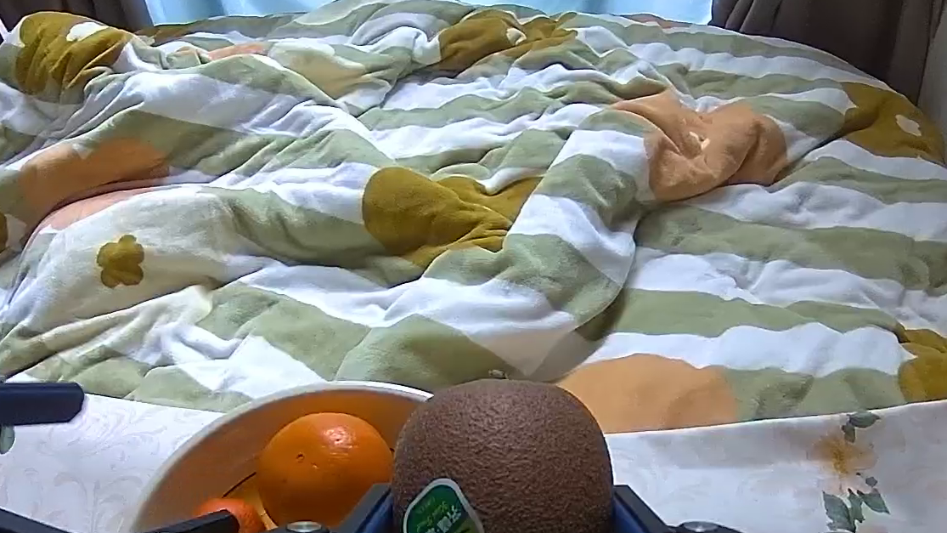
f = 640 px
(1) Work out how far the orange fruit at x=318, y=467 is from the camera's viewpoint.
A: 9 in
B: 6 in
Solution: A
